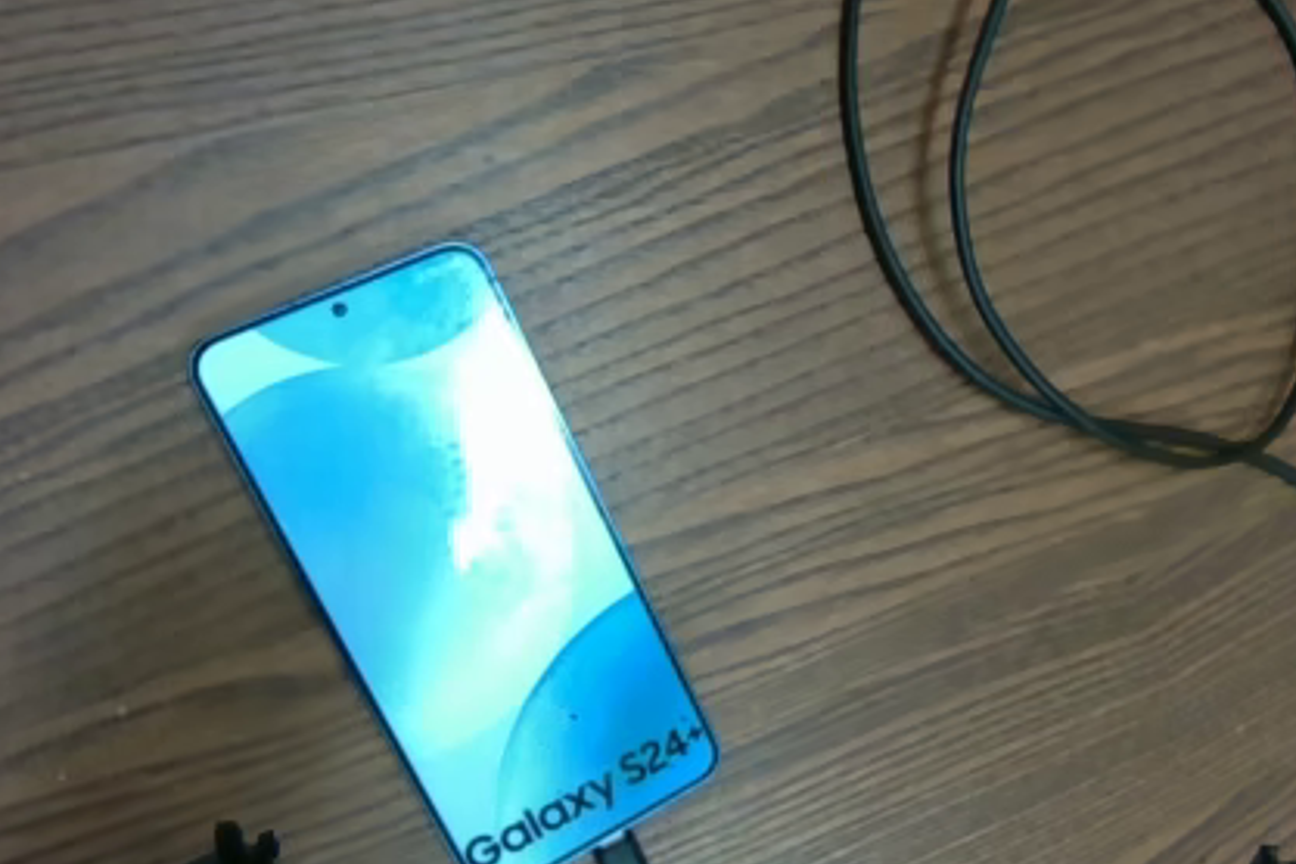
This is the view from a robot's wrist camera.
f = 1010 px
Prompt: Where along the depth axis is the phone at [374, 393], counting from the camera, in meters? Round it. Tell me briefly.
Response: The camera is separated from the phone at [374, 393] by 0.25 meters.

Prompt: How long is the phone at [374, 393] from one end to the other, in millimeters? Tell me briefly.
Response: Based on the photo, the length of the phone at [374, 393] is estimated at 156 millimeters.

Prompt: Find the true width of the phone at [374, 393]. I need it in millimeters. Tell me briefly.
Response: A gripper closing on the phone at [374, 393] needs an opening of about 74 millimeters.

